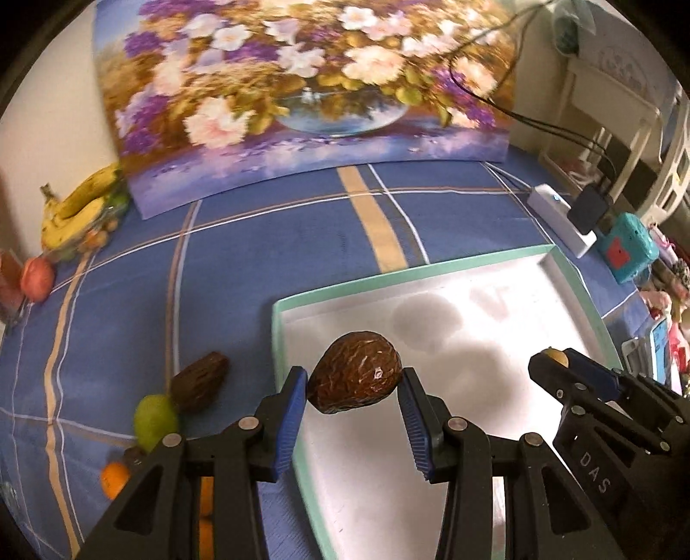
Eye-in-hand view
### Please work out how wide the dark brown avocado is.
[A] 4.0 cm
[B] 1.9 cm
[A] 4.0 cm

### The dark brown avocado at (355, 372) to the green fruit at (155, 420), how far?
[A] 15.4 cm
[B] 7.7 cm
[A] 15.4 cm

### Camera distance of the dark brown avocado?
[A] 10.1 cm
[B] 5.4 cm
[A] 10.1 cm

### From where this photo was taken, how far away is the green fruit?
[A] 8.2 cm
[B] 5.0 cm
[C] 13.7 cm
[C] 13.7 cm

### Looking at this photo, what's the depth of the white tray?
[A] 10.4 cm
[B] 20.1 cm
[B] 20.1 cm

